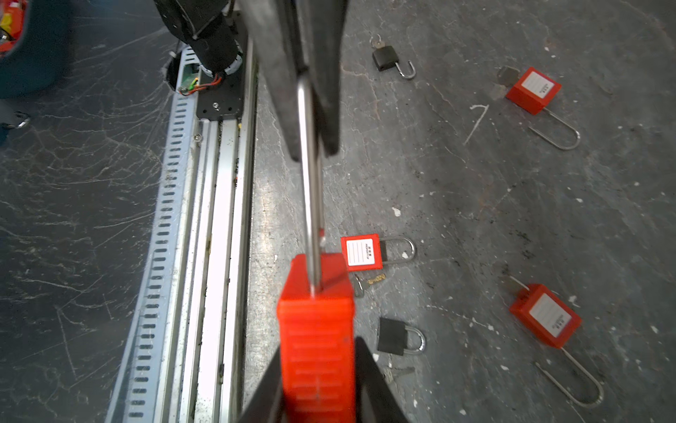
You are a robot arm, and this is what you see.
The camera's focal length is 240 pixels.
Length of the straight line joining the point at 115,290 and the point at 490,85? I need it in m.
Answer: 0.575 m.
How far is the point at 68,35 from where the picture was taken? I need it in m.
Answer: 0.444 m.
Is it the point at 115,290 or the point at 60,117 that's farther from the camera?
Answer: The point at 60,117.
